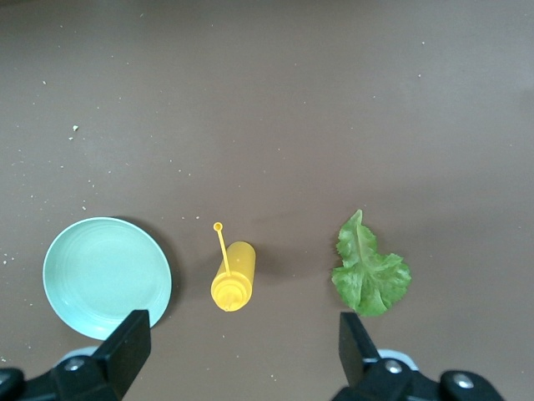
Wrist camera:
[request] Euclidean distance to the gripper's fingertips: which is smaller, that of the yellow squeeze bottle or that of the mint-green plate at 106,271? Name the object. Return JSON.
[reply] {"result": "yellow squeeze bottle"}
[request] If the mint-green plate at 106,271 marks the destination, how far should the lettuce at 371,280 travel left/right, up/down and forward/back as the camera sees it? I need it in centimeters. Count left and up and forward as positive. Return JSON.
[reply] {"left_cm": 41.9, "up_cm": 1.3, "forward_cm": 0.6}
